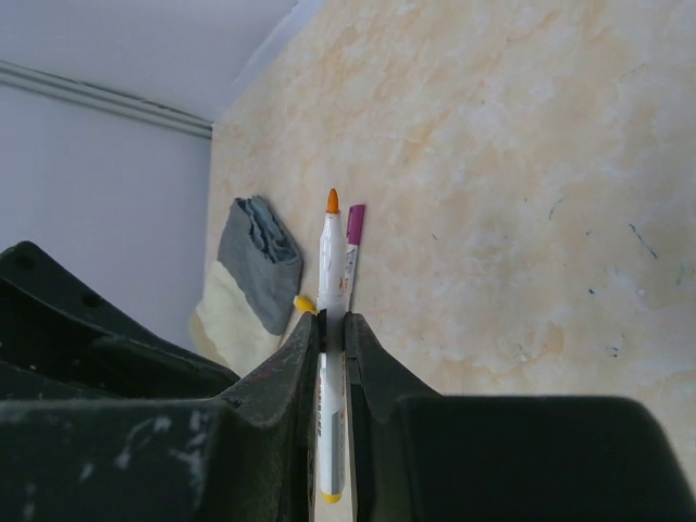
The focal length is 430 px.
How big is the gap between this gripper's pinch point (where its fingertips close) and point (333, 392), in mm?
27

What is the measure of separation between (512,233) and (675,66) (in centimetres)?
12.6

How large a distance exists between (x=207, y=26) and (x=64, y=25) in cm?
21.4

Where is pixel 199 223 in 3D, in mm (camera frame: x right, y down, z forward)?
(-312, -86, 895)

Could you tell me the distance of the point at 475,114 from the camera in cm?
33.3

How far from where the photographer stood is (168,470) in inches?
1.21

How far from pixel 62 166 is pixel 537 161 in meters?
0.806

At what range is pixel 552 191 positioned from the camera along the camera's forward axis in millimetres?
276

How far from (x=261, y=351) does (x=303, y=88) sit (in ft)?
1.157

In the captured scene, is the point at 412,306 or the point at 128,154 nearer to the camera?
the point at 412,306

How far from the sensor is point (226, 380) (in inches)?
7.10

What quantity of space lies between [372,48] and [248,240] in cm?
27.5

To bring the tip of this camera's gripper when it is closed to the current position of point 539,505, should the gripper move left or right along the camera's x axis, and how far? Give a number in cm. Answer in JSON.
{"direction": "right", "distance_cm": 1.7}

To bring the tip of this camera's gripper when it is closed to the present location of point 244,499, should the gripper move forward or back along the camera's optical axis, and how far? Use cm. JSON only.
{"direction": "back", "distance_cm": 10.9}

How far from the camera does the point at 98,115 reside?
80.6 cm

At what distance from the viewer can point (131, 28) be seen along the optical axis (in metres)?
0.645

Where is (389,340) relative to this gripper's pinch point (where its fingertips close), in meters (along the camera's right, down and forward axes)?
(0.042, 0.049, 0.237)

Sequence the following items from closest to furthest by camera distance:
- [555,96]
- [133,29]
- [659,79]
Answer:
[659,79] → [555,96] → [133,29]

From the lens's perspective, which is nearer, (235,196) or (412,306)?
(412,306)

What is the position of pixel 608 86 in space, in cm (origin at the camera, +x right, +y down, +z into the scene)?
(15.7, -10.7, 25.4)

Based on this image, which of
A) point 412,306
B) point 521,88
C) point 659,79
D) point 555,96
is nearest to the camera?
point 659,79

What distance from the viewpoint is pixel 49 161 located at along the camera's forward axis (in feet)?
2.457

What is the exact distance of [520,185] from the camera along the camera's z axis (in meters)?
0.296

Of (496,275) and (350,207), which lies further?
(350,207)

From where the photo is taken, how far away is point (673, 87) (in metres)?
0.227

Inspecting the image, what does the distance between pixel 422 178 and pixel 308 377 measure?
31.0 cm

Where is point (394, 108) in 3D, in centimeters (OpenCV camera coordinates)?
(4.5, -15.2, 41.2)
